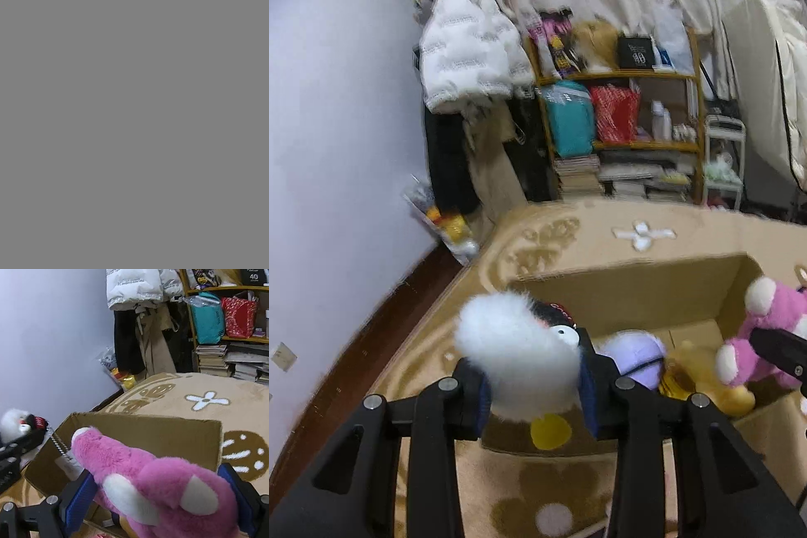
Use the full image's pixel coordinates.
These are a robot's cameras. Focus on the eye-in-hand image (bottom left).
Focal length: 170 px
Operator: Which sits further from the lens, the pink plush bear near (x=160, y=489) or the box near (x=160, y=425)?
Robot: The box.
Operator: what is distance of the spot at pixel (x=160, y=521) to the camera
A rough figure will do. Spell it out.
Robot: Seven centimetres.
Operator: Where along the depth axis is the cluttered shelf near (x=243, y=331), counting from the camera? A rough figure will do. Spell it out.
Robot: Eighty centimetres.
